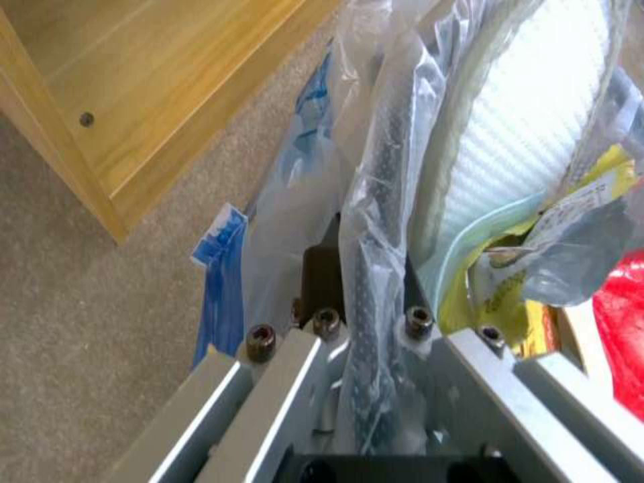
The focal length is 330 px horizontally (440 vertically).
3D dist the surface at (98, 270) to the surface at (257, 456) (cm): 44.4
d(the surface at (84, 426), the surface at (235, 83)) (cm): 37.1
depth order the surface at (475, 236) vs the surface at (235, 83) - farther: surface at (235, 83)
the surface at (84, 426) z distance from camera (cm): 37.1
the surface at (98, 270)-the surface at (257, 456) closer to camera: surface at (257, 456)
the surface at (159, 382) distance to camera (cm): 40.2
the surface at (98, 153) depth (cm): 36.2
